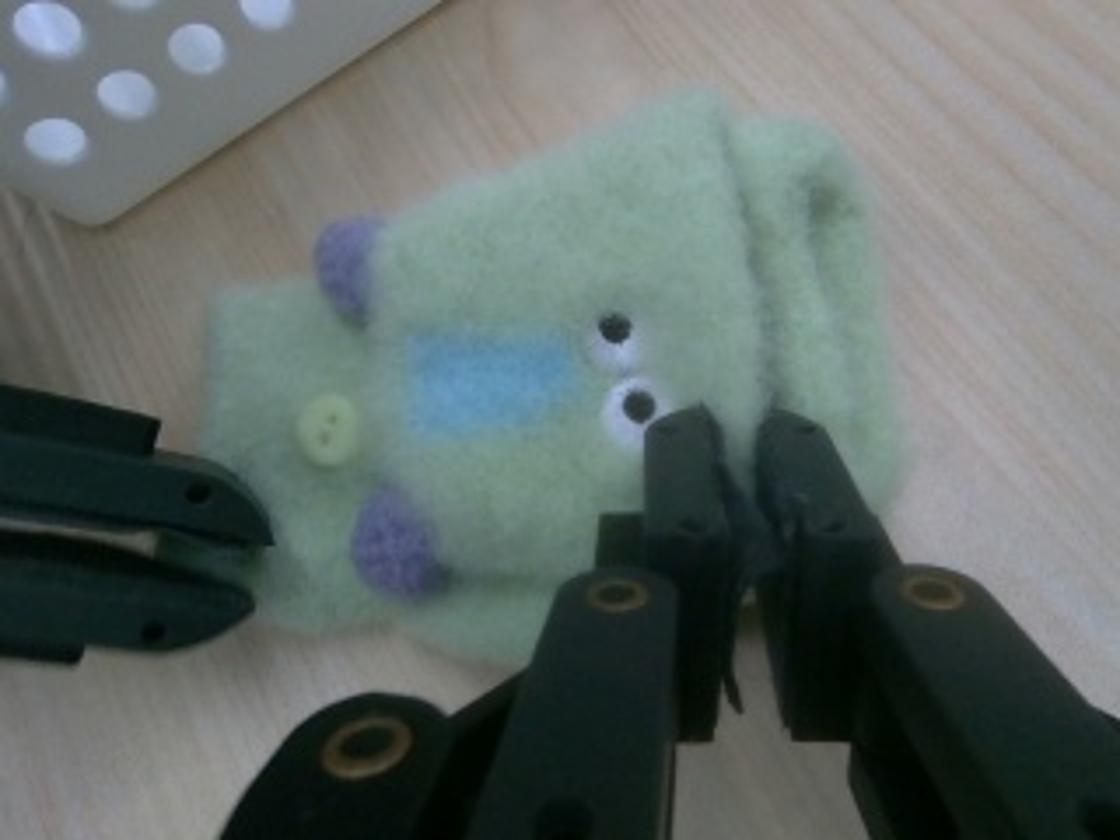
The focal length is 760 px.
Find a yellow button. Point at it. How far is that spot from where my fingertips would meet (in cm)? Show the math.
Where the fingertips would meet: at (716, 464), depth ≈ 11.2 cm
Yellow button: at (330, 414), depth ≈ 12.0 cm
Ahead = object depth - fingertip depth = 12.0 - 11.2 = 0.8 cm
Right of the fingertips ≈ -6.0 cm
Down from the fingertips ≈ -0.7 cm
Straight-line distance = √(ahead² + right² + down²) = √(0.8² + (-6.0)² + (-0.7)²) = 6.1 cm
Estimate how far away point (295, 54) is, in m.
0.149
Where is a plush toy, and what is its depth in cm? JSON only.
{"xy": [628, 281], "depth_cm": 9.2}
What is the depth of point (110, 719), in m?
0.129
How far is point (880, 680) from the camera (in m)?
0.064
